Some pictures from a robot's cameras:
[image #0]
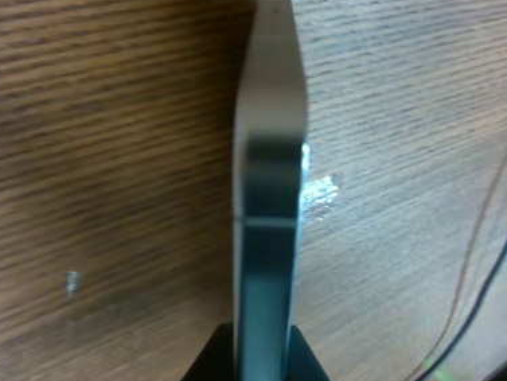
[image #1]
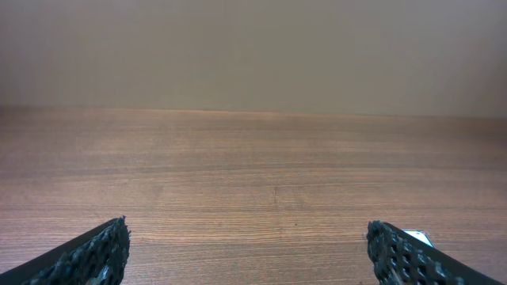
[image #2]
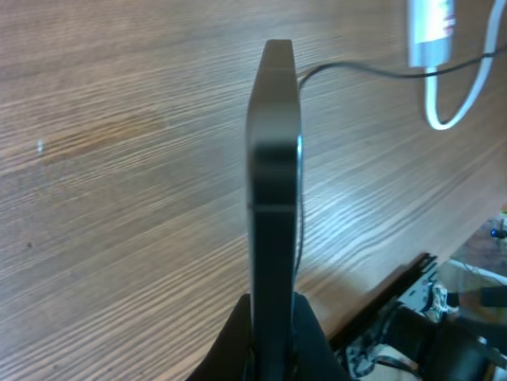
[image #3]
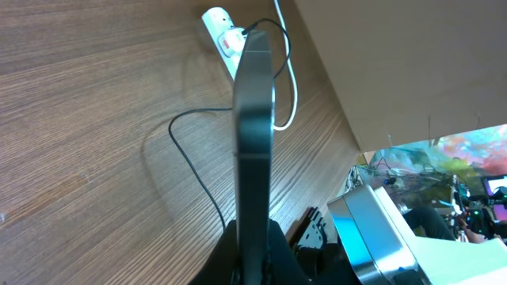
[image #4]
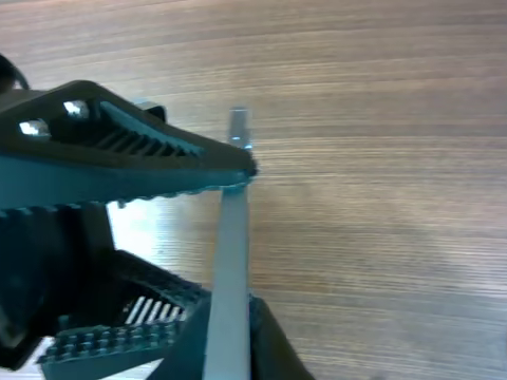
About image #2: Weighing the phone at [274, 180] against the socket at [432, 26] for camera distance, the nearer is the phone.
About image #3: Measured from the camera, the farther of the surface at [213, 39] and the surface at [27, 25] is the surface at [213, 39].
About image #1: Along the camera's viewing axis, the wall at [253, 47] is 56.2 cm out.
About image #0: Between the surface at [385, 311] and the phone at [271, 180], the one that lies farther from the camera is the surface at [385, 311].
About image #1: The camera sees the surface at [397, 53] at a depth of 58.5 cm.
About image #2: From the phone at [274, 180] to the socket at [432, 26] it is 46.2 cm.
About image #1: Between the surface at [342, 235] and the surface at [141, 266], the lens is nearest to the surface at [141, 266].
